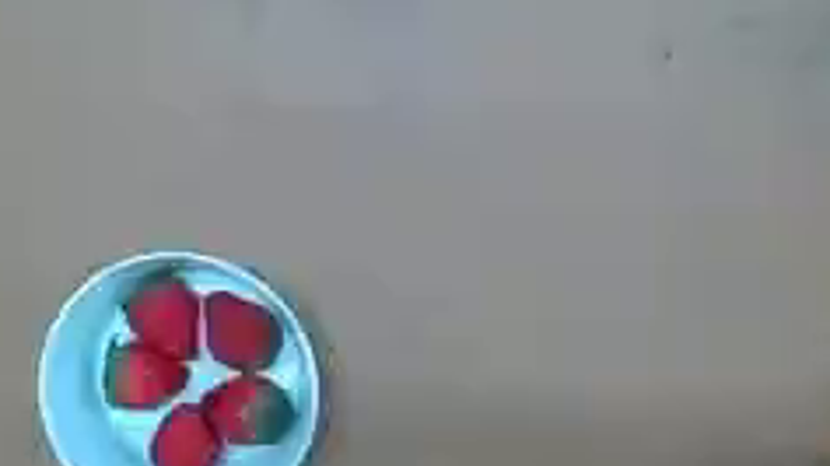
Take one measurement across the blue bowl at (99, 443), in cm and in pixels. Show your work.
Actual size ≈ 11.9 cm
Edge pixels: (40, 392), (316, 392)
Size in pixels = 316 - 40 = 276 px
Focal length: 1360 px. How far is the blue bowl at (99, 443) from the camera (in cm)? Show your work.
Distance from the camera = focal length · actual size / size in pixels = 1360 · 11.9 / 276 = 58.6 cm
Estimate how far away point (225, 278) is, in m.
0.59
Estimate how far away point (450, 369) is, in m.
0.62
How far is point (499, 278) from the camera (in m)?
0.61
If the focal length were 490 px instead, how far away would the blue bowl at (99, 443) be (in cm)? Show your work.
Distance from the camera = focal length · actual size / size in pixels = 490 · 11.9 / 276 = 21.1 cm
